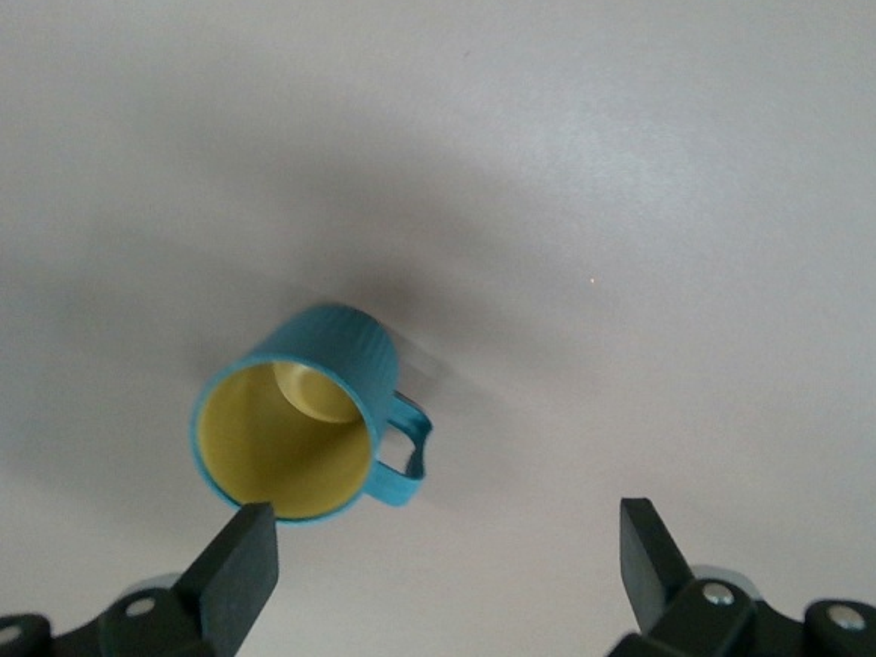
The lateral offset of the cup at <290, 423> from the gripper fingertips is 4 inches left.
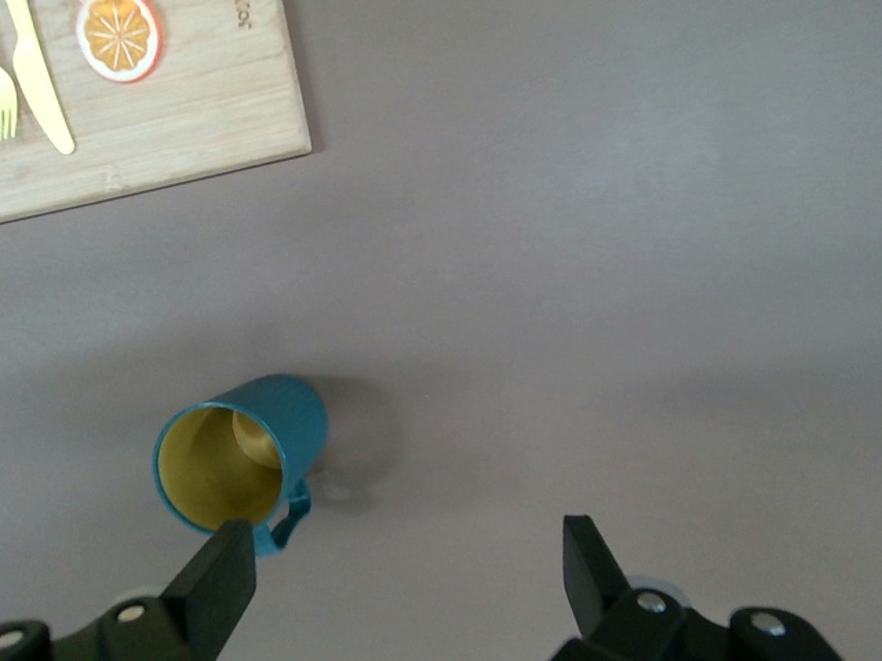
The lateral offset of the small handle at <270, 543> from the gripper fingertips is 4 inches left.
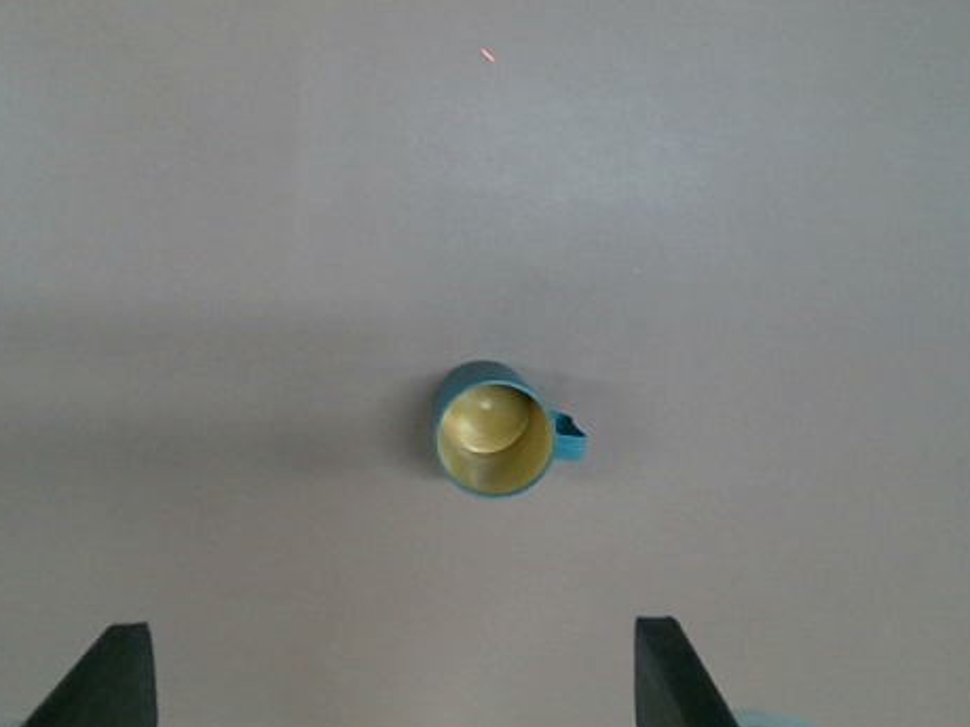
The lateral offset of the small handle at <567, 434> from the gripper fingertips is 4 inches right.
